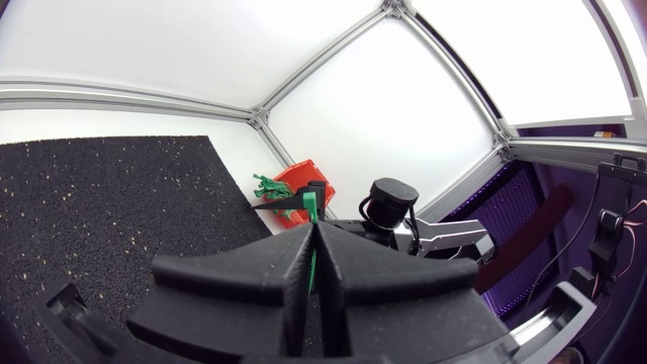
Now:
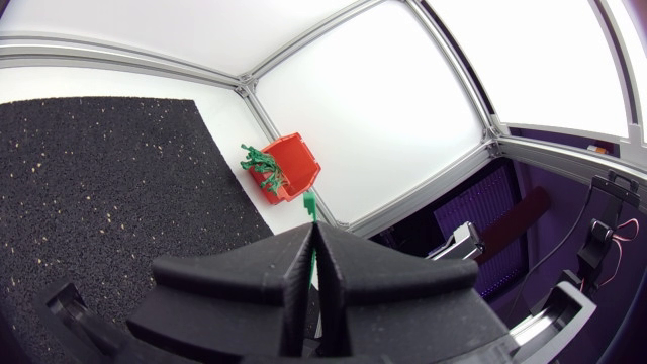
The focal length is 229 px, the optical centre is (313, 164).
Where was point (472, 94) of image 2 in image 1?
[477, 101]
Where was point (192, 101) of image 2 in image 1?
[206, 137]
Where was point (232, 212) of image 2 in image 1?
[247, 237]
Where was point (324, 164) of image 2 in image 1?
[336, 188]
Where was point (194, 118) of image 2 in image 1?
[209, 153]
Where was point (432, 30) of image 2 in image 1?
[430, 43]
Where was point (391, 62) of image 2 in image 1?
[394, 80]
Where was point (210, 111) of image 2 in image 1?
[225, 145]
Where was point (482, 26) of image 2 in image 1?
[475, 31]
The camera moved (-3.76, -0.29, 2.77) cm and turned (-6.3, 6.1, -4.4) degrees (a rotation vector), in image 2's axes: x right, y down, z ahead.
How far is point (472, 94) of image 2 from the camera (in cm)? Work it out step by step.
Match in image 1: (477, 101)
Lens distortion: too large to triangulate
Depth by eye ≈ 68.7 cm
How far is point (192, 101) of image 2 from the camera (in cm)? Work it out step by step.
Match in image 1: (206, 137)
Lens distortion: too large to triangulate
Depth by eye ≈ 47.9 cm
